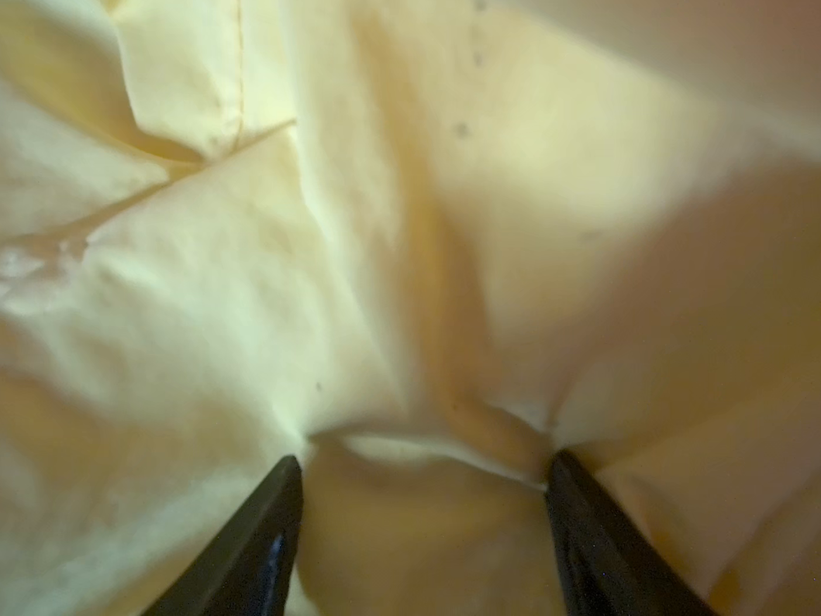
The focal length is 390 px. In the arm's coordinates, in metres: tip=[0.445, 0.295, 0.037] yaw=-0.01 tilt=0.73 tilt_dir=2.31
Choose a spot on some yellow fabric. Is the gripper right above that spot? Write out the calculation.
Yellow fabric: pixel (269, 205)
Where the gripper would land: (427, 471)
Error right in the picture ≈ -0.026 m
Error up in the picture ≈ 0.061 m
Picture right, in the arm's axes = (cos(yaw), sin(yaw)) = (cos(-0.01), sin(-0.01)) = (1.000, -0.010)
Picture up, in the arm's axes = (-sin(yaw), cos(yaw)) = (0.010, 1.000)
Move = error right × picture right + error up × picture up = -0.026 × (1.000, -0.010) + 0.061 × (0.010, 1.000) = (-0.025, 0.061) m
Target = tip + move = (0.445, 0.295) + (-0.025, 0.061) = (0.420, 0.356) m
Length of the move = √((-0.025)² + 0.061²) = 0.066 m
Lined up (within 0.02 m)? 0.066 ≥ 0.02, so no
